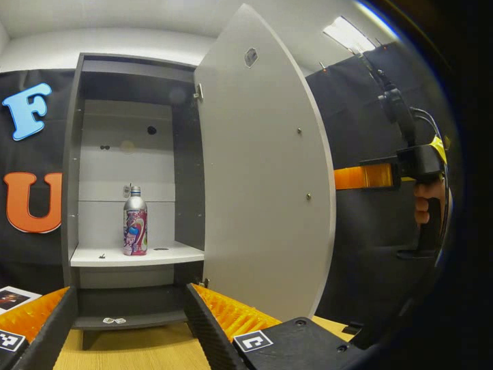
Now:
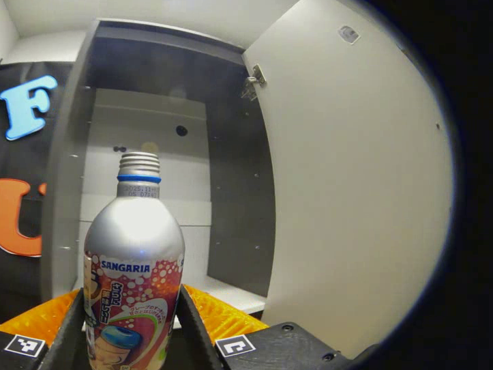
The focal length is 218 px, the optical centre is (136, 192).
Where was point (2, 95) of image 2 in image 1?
[5, 101]
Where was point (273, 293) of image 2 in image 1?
[209, 245]
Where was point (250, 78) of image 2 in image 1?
[195, 95]
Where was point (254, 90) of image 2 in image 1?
[197, 104]
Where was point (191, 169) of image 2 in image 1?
[160, 159]
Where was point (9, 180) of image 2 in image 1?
[19, 173]
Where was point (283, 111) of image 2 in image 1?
[214, 122]
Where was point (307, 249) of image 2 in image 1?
[224, 215]
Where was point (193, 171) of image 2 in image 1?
[161, 161]
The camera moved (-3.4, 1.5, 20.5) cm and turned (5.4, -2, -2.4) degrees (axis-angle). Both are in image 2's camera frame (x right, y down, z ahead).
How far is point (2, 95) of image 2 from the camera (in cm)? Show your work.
Same point in image 1: (5, 101)
Lens distortion: too large to triangulate
Estimated depth ≈ 72.6 cm
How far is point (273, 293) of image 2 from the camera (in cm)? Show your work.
Same point in image 1: (209, 245)
Lens distortion: too large to triangulate
Estimated depth ≈ 26.8 cm
